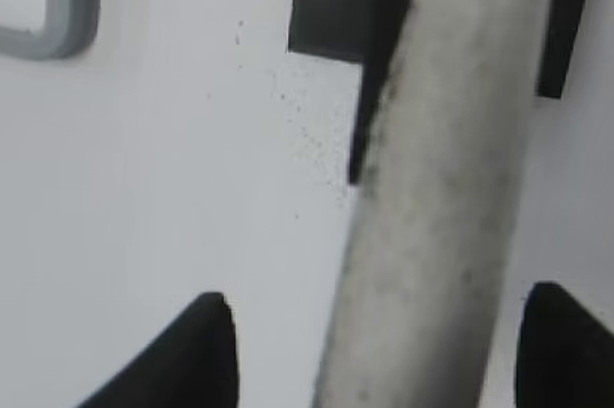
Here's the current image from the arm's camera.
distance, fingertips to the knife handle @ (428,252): 54 millimetres.
